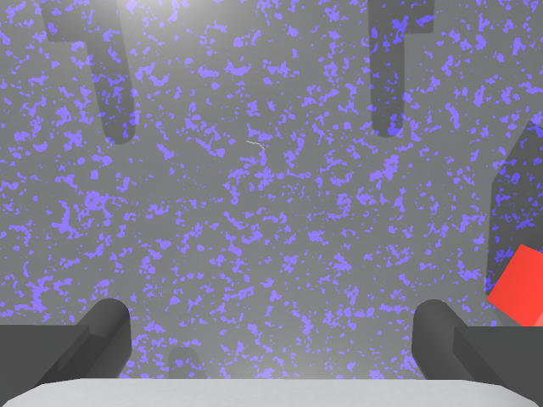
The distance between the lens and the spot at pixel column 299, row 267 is 17.9 cm.
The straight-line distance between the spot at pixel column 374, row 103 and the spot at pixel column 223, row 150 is 6.0 cm.
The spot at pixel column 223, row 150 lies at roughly 17.1 cm from the camera.
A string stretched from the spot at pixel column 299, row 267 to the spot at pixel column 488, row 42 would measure 11.1 cm.
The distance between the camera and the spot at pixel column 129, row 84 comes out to 16.7 cm.
